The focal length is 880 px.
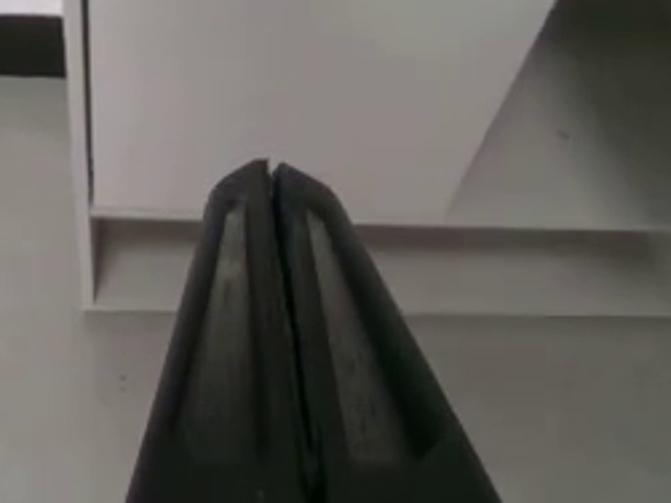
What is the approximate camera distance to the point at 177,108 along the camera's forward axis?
0.389m

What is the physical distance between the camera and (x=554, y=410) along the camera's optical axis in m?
0.582

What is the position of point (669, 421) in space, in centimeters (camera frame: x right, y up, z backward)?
(21.0, -10.8, -60.0)

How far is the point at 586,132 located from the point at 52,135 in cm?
34.9

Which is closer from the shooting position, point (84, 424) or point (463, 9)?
point (463, 9)

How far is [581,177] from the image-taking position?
0.535 m

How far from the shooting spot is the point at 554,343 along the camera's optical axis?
0.608 m

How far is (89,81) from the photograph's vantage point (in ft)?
1.216

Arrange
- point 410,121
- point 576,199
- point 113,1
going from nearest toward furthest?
point 113,1 → point 410,121 → point 576,199

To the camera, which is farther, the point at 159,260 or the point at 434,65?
the point at 159,260

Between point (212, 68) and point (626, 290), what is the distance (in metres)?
0.372

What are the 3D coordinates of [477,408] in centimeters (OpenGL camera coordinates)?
(8.6, -9.8, -57.1)

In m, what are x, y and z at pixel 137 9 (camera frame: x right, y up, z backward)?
(-0.080, 0.097, -0.339)

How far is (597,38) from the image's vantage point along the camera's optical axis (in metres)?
0.586

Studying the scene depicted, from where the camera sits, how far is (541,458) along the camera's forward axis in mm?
563

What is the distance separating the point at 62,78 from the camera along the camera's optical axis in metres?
0.611

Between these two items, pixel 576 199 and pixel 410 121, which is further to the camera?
pixel 576 199

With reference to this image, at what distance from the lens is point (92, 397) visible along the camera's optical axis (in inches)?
19.84

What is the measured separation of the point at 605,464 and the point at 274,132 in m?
0.313

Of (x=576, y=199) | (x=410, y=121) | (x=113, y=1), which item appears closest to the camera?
(x=113, y=1)

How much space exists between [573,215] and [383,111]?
162mm
